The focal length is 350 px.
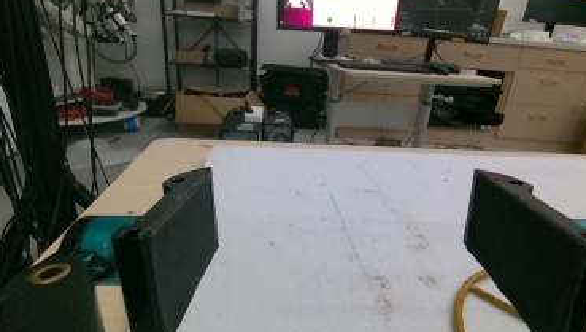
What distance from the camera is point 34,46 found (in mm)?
978

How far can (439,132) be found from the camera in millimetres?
2831

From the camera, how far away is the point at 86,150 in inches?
85.62

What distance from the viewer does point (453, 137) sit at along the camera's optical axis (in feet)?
9.339

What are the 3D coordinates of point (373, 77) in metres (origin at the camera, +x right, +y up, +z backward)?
(0.356, 0.389, -1.501)

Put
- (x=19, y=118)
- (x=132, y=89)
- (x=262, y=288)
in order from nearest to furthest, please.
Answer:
(x=262, y=288), (x=19, y=118), (x=132, y=89)

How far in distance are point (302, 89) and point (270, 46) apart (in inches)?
27.07

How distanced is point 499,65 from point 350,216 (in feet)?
9.622

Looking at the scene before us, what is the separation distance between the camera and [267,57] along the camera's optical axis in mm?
3166

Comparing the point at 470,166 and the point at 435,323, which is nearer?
the point at 435,323

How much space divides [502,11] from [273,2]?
179.7 cm

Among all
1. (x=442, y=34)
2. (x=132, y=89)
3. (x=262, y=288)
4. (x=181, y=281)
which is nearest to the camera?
(x=181, y=281)

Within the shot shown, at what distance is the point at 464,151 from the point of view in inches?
19.77

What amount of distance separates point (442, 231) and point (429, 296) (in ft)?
0.295

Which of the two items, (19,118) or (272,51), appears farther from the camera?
(272,51)

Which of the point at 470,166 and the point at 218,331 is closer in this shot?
the point at 218,331

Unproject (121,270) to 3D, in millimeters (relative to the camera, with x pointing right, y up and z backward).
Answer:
(-33, -21, -68)

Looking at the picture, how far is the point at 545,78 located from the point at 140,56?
3.399m

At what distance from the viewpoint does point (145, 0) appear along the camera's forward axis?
9.792ft

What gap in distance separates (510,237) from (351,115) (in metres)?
1.986

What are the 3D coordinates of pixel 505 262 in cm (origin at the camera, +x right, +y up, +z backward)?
(5.4, -2.4, -8.4)

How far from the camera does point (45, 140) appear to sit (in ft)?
3.415

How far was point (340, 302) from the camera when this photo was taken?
0.680ft
